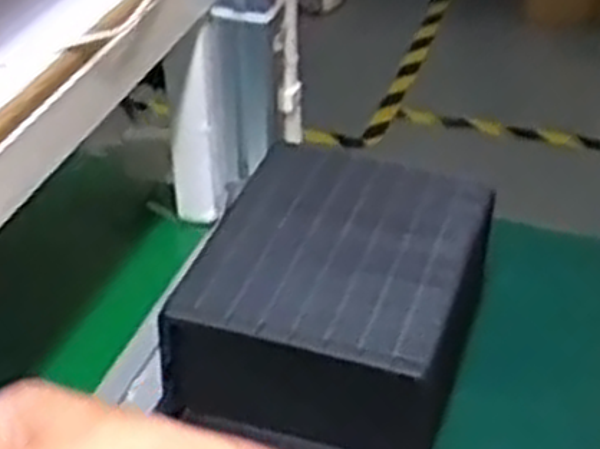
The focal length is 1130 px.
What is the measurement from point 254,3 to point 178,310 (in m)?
0.244

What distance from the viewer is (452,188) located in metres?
0.744

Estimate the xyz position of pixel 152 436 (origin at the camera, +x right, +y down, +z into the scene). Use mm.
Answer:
(-59, 85, 449)

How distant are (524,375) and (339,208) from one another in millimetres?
167

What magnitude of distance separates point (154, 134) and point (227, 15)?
0.143 metres

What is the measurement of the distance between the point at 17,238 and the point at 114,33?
0.263 meters

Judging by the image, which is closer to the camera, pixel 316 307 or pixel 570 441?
pixel 316 307

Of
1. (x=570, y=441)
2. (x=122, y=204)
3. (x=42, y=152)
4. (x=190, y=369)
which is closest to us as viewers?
(x=42, y=152)

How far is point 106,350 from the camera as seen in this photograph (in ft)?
2.927

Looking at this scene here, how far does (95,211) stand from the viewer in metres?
0.889

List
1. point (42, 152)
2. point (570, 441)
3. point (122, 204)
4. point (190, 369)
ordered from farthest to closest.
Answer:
point (122, 204)
point (570, 441)
point (190, 369)
point (42, 152)

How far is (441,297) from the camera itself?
2.185 feet

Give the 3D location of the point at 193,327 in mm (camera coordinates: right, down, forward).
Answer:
(-61, 60, 649)

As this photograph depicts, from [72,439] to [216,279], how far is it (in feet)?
0.775

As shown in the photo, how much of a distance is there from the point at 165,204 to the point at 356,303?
0.963ft

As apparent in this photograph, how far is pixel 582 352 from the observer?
0.757m

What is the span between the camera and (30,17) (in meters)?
0.646

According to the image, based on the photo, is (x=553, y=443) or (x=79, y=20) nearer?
(x=79, y=20)

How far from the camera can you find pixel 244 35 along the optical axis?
0.798m

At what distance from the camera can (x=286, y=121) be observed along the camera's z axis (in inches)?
34.51

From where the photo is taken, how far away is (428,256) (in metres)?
0.681

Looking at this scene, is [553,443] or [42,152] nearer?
[42,152]

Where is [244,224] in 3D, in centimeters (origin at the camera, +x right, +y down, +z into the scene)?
(-3.6, 0.1, 74.7)
